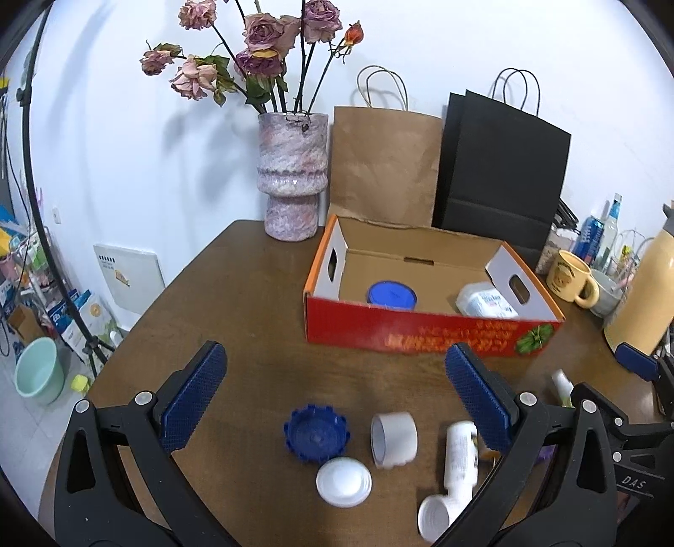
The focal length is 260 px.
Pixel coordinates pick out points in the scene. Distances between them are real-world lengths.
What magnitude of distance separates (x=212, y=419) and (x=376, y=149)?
1.518ft

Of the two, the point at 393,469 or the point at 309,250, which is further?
the point at 309,250

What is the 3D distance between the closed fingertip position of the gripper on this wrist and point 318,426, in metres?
0.12

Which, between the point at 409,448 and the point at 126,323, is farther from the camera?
the point at 126,323

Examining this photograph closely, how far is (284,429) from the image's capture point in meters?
0.17

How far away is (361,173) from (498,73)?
1.262 ft

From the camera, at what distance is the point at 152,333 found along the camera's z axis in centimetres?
25.9

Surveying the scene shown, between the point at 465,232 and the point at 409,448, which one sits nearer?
the point at 409,448

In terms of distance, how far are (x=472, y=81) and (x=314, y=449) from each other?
62.2 cm

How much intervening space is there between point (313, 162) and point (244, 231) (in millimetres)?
211

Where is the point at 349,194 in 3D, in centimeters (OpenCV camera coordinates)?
(2.6, -13.7, 47.9)

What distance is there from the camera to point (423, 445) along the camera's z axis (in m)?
0.18

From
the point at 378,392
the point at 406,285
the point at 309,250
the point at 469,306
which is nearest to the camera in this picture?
the point at 378,392

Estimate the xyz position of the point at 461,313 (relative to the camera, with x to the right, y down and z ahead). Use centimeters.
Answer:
(17.6, 6.5, 32.7)

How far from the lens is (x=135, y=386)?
0.19 metres

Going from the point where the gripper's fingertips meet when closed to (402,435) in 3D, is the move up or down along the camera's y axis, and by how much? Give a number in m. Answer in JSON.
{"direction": "down", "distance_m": 0.088}

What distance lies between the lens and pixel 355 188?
1.538ft

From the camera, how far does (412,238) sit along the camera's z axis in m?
0.43

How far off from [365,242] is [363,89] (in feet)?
0.99

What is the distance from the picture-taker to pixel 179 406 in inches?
2.42

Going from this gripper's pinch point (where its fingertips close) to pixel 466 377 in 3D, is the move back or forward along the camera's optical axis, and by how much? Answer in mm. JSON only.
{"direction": "back", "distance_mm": 46}

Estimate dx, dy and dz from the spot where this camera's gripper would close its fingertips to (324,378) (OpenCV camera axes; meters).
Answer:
(-0.010, 0.078, 0.113)

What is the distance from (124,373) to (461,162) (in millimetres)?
561

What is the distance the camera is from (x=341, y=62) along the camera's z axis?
0.39 metres

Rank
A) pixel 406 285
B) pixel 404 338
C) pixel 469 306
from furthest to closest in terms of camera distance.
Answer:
pixel 406 285 > pixel 469 306 > pixel 404 338

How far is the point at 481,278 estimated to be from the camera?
0.42 m

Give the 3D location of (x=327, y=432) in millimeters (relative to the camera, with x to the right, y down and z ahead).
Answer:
(-7, 140, 187)
